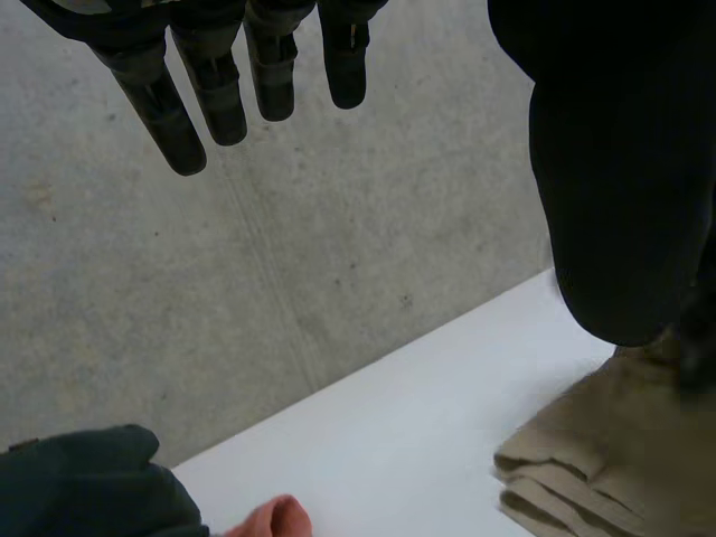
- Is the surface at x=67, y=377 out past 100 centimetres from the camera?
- no
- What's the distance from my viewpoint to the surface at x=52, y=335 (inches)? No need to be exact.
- It's 22 inches away.
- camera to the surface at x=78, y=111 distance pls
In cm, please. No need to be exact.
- Estimated at 59 centimetres.
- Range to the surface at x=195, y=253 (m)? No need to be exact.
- Around 0.64 metres.
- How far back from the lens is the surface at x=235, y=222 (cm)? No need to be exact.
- It's 67 centimetres away.
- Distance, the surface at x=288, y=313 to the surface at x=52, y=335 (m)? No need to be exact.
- 0.32 metres or so.
